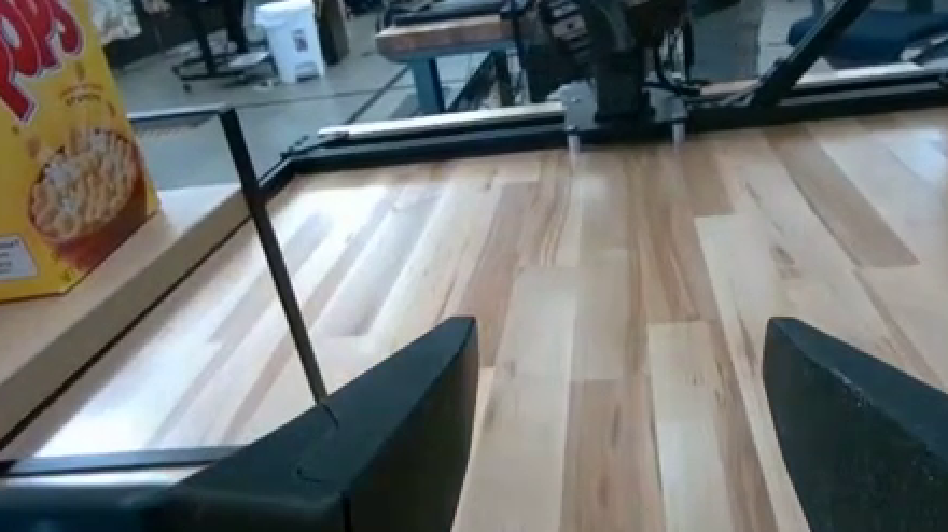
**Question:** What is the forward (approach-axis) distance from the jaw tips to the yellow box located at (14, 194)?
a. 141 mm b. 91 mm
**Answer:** b.

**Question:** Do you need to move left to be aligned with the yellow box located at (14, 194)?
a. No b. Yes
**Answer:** b.

